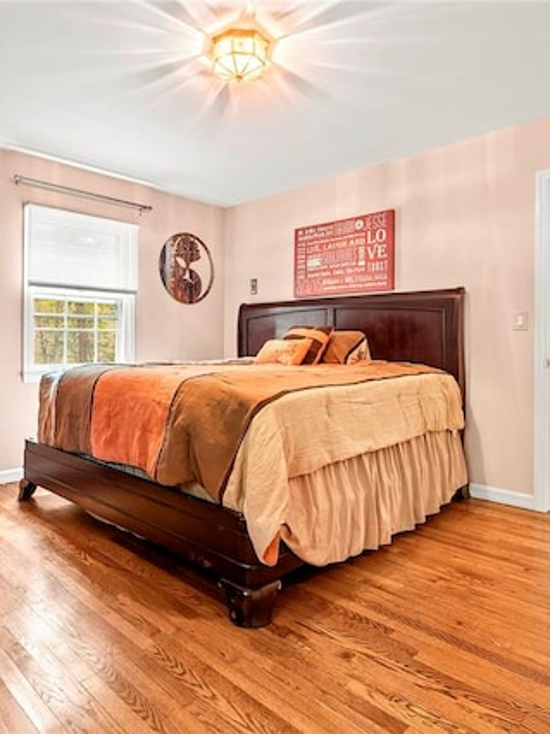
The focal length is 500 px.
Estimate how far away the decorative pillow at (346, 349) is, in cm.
361.3
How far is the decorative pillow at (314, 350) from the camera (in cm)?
361.3
